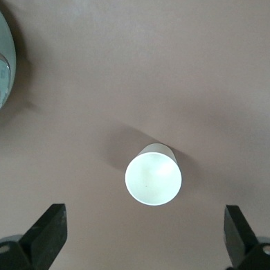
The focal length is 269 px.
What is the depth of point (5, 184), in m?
0.465
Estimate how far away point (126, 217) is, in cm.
46.6
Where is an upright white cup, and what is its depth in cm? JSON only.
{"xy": [154, 174], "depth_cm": 37.2}
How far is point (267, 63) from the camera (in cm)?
40.7
